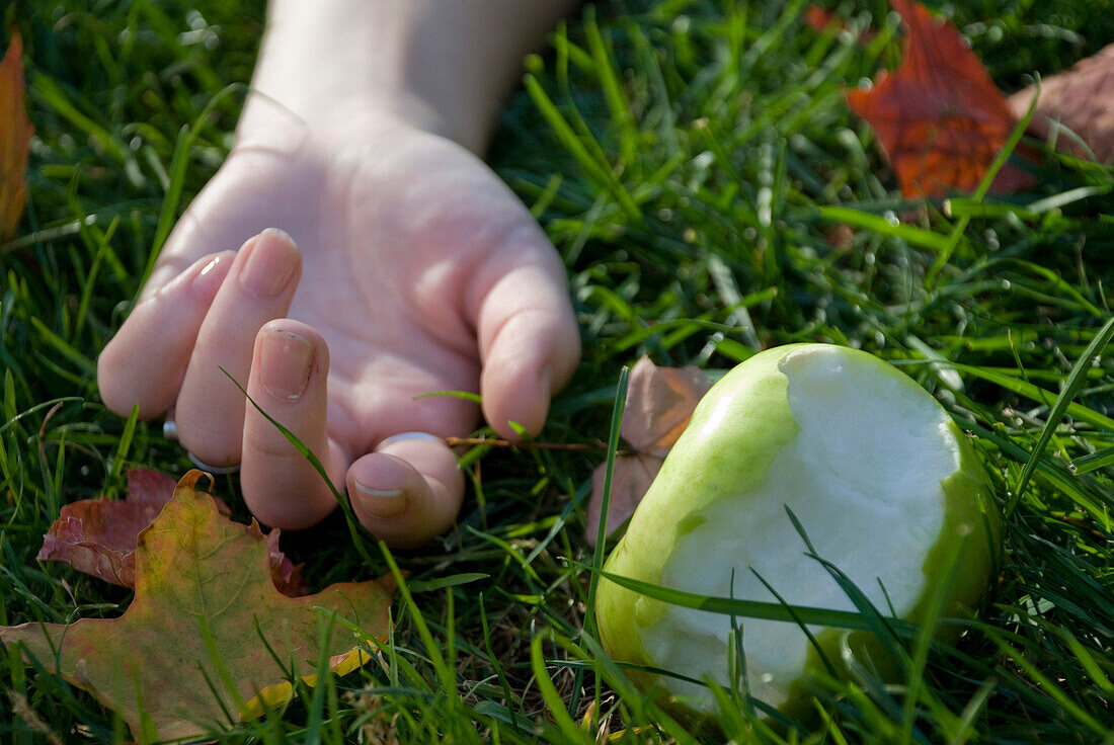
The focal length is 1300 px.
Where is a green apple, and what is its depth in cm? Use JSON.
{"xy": [837, 495], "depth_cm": 24.8}
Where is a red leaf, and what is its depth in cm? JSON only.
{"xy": [122, 528], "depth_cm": 28.8}
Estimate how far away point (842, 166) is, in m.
0.40
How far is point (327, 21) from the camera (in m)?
0.41
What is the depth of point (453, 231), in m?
0.33
